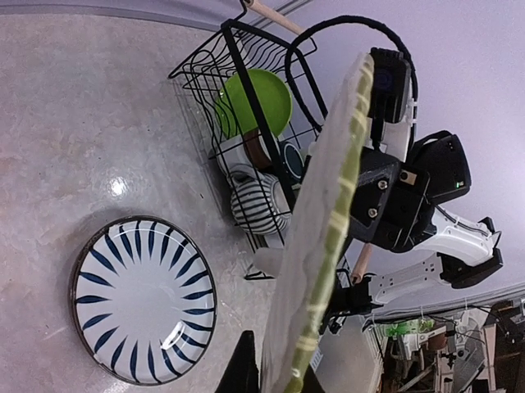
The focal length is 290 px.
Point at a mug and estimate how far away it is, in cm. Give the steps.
Pixel: (259, 205)
Edge pixels: (260, 173), (260, 235)
Apparent size = 235 - 173 = 62 px
Real size: about 10.0 cm
Depth = focal length * real size / apparent size = 290 * 10.0 / 62 = 46.8 cm
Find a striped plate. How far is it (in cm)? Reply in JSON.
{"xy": [143, 295], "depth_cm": 31.2}
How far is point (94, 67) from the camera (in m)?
0.34
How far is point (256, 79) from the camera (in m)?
0.53
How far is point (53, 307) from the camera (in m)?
0.23
